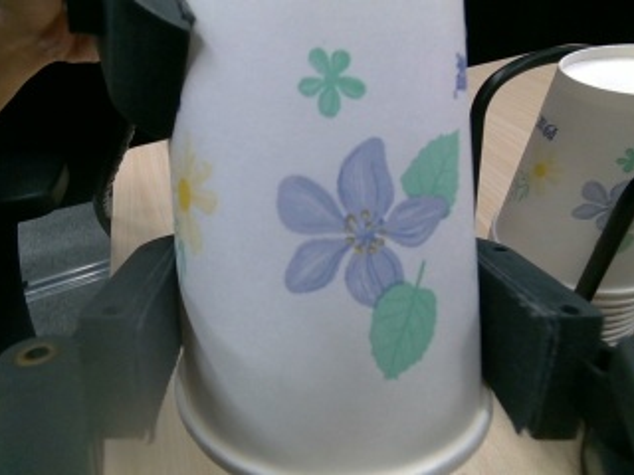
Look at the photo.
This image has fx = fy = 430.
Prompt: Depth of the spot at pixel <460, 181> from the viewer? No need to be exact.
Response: 62 millimeters

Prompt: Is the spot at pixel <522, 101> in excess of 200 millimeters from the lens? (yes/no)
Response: yes

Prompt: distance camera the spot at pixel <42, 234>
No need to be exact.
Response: 1438 millimeters

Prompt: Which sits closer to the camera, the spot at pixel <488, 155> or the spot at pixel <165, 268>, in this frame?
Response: the spot at pixel <165, 268>

